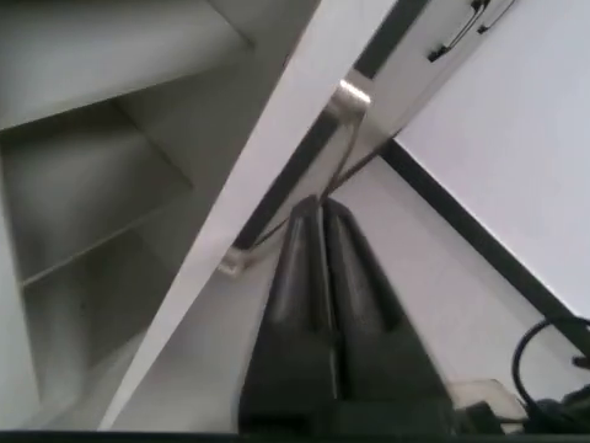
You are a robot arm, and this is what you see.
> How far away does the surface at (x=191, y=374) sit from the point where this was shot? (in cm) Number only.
74.3
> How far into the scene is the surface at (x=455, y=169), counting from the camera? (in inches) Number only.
47.3
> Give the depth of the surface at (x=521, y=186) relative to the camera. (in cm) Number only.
119.6
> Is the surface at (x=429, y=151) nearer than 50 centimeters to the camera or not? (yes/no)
No.
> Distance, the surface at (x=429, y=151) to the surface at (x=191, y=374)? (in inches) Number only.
34.7
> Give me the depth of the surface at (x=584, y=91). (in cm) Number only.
102.9
